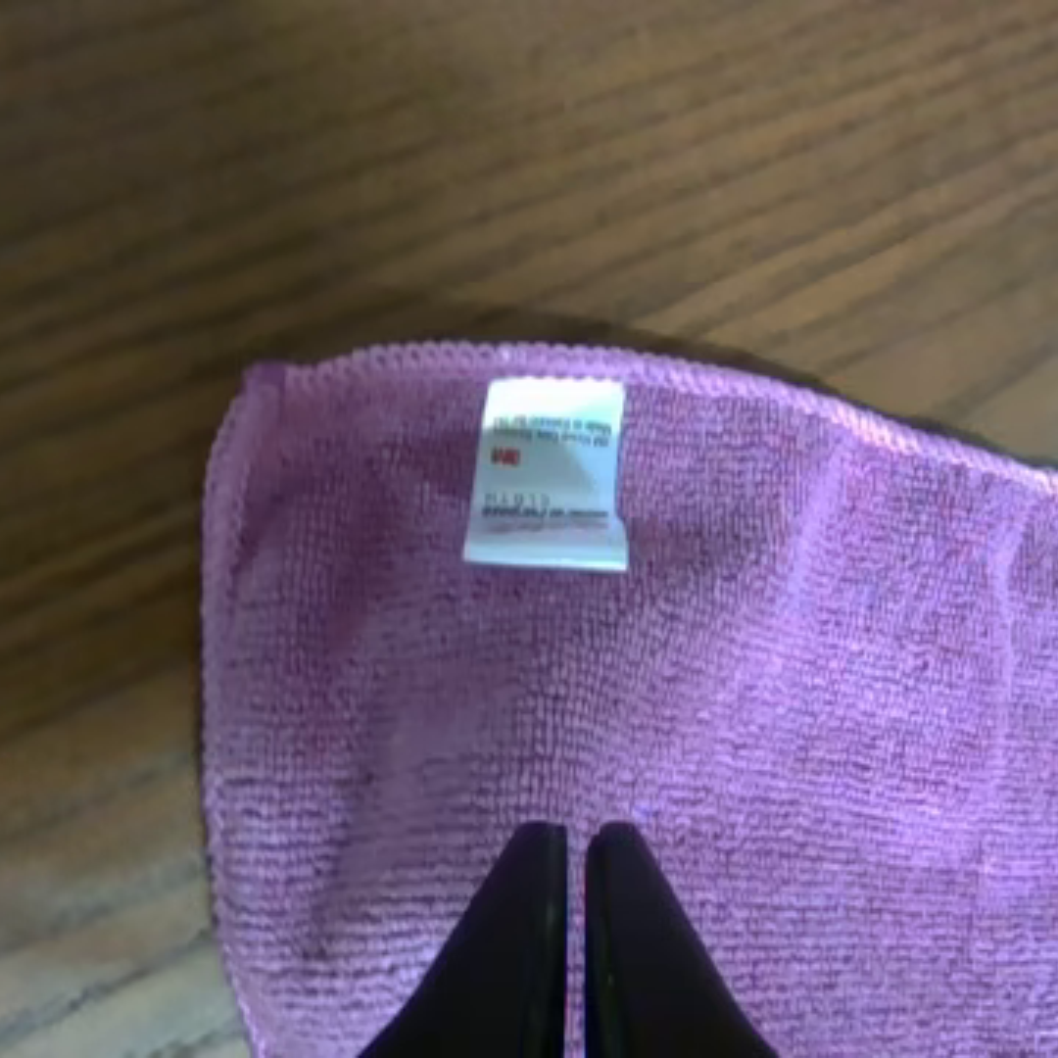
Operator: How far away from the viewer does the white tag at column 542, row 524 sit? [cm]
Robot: 13.6 centimetres
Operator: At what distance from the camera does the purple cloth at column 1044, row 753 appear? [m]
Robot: 0.166 metres
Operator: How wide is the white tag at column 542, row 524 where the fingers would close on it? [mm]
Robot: 20 millimetres
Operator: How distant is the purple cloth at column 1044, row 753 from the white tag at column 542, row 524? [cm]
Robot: 10.0 centimetres
